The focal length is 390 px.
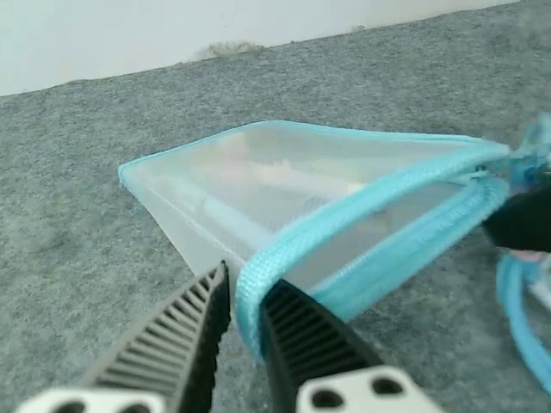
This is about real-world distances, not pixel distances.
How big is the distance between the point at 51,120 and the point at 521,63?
0.435 metres

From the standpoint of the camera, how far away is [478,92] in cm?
33.2

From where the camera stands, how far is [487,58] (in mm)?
369

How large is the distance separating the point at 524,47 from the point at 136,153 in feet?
1.234

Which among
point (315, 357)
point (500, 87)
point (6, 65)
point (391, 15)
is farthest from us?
point (391, 15)

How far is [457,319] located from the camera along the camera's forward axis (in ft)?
0.655

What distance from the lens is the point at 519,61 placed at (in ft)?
1.180

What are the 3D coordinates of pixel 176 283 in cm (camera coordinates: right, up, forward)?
(-5.7, -4.5, 22.7)

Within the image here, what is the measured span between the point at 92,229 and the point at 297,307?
7.97 inches

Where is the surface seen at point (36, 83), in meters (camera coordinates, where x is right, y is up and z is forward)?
(-0.239, 0.124, 0.392)

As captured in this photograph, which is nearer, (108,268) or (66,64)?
(108,268)

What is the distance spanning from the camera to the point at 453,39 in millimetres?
398

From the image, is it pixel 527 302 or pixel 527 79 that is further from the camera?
pixel 527 79

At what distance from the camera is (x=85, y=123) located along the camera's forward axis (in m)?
0.349

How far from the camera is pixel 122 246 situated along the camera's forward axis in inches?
9.83

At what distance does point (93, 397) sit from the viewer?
0.231 ft

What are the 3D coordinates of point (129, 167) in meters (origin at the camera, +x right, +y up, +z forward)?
(-0.108, 0.029, 0.292)

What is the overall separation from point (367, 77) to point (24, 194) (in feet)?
0.997

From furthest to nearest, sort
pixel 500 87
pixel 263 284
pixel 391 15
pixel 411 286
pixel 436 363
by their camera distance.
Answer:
pixel 391 15
pixel 500 87
pixel 411 286
pixel 436 363
pixel 263 284

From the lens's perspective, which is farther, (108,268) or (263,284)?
(108,268)

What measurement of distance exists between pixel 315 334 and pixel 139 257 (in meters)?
0.175

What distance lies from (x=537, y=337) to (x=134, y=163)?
27.6 centimetres

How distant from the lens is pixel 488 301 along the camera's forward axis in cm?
20.5
